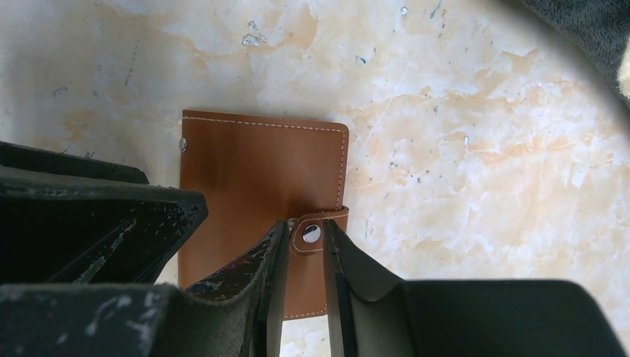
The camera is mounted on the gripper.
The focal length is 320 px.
Is the wallet at x=263, y=163 left or right of the gripper, and by how much?
Answer:
2.1 cm to the left.
Find the distance between the wallet at x=263, y=163 and the camera.
Answer:
15.4 cm.
